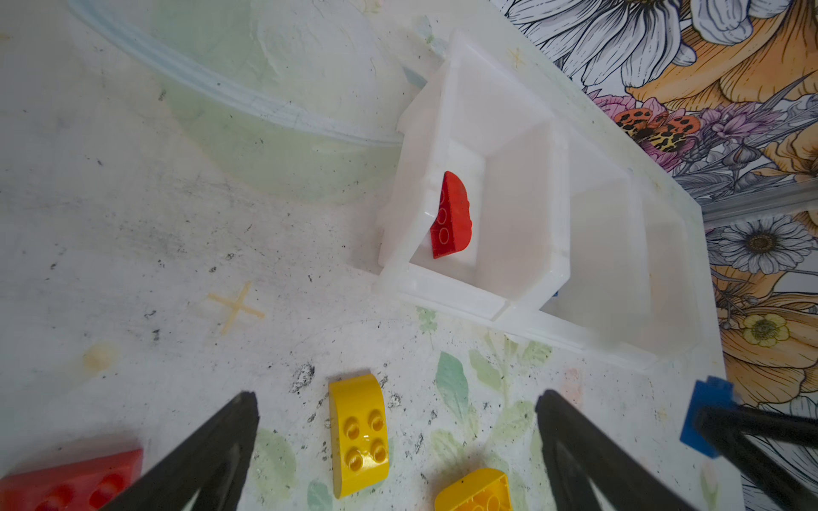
The yellow brick located at [356, 396] sideways from the fingers: how far, in inches? Roughly is fine. Positive means left.
1

Would the tool's pointing direction hit within 1.3in of the red block located at [450, 229]?
no

How far is the red block located at [450, 229] in front of your fingers, counting only the gripper's forward direction, in inches? Roughly is fine.
6

